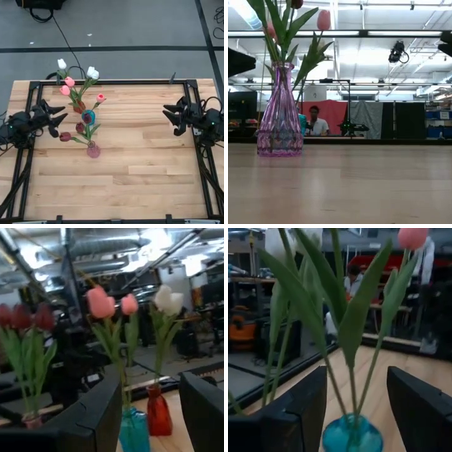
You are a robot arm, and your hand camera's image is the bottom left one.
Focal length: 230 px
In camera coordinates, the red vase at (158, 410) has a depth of 0.513 metres.
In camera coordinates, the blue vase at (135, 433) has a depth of 0.436 metres.
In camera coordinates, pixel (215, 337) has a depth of 4.762 metres.
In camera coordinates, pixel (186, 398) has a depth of 0.091 metres.
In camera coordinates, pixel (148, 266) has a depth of 5.370 metres.
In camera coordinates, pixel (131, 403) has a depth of 0.752 metres.
